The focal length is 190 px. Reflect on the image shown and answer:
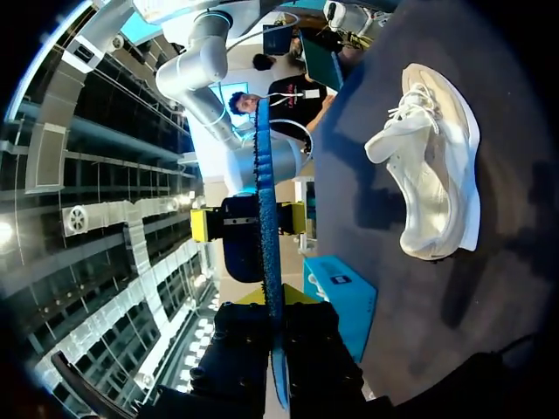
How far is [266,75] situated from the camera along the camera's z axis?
1698mm

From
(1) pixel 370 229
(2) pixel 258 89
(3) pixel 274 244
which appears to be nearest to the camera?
(3) pixel 274 244

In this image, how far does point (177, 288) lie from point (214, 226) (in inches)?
266.51

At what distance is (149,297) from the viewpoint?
3.91m

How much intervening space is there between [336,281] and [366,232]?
0.549 feet

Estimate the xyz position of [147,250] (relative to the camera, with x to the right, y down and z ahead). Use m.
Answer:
(-3.894, 1.088, 4.432)

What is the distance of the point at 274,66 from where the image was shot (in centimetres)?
159.3

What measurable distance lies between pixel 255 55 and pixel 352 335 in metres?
2.46

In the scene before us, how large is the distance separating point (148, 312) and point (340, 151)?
6032 millimetres

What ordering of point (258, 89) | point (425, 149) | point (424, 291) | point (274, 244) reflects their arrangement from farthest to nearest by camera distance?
1. point (258, 89)
2. point (424, 291)
3. point (425, 149)
4. point (274, 244)

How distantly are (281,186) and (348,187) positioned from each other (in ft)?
6.11

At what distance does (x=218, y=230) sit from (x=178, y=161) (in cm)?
687.9

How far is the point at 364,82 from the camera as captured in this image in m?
0.37

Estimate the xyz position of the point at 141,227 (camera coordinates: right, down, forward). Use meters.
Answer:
(-3.745, 0.380, 4.083)

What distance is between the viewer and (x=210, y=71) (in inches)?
12.44

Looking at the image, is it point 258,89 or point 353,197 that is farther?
point 258,89

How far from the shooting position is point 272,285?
7.5cm

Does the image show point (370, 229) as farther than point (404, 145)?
Yes

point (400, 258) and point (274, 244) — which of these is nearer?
point (274, 244)

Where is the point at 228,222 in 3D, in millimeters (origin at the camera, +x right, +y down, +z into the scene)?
(-58, 10, 210)

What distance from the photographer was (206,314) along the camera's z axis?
579.1 centimetres

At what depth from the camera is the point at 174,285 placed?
5.30 meters

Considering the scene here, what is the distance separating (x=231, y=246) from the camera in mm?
224
